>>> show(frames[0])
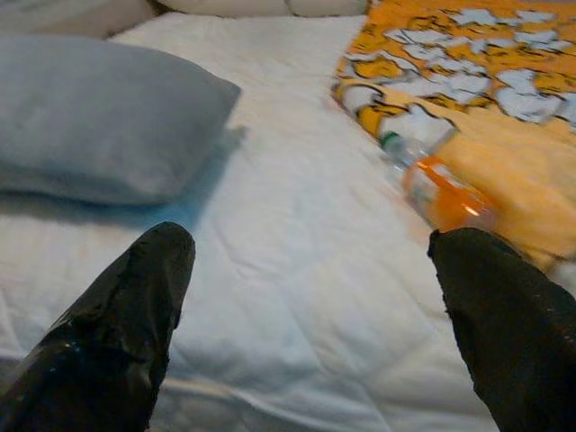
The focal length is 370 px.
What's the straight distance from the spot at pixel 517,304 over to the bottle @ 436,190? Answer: About 316 millimetres
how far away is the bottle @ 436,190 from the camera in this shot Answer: About 363 millimetres
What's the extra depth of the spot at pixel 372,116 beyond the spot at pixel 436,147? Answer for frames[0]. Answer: About 109 millimetres
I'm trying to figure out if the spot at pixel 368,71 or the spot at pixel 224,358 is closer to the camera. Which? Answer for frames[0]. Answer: The spot at pixel 224,358
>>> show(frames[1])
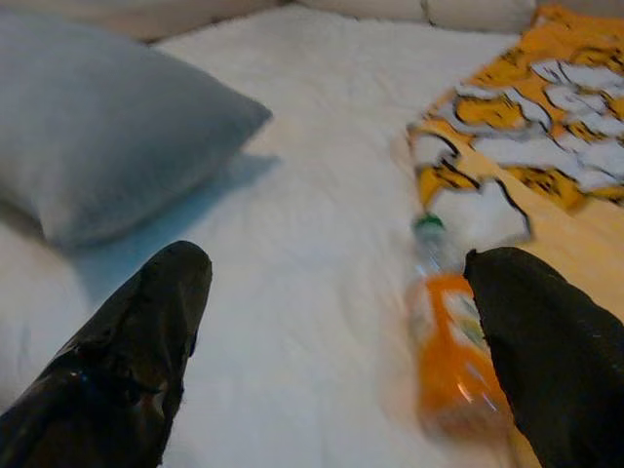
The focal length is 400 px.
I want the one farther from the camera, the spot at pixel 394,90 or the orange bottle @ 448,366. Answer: The spot at pixel 394,90
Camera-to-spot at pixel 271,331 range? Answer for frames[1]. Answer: About 305 millimetres
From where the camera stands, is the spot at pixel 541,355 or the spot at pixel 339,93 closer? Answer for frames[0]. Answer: The spot at pixel 541,355
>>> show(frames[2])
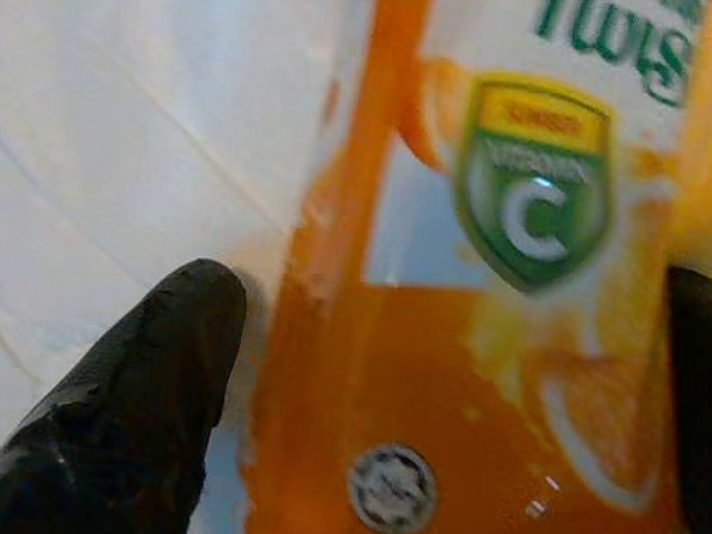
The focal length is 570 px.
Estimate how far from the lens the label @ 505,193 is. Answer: About 70 millimetres
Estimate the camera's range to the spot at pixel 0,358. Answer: About 113 millimetres
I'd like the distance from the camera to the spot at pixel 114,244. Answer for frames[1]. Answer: About 369 millimetres
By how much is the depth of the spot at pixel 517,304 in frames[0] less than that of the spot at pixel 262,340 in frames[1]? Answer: 231 millimetres
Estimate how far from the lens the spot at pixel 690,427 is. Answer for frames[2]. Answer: About 78 millimetres
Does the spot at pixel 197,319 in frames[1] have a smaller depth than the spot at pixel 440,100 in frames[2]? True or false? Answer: False
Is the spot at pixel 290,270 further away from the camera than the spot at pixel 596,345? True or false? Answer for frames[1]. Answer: True
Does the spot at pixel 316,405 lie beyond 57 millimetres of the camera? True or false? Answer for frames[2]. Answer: True
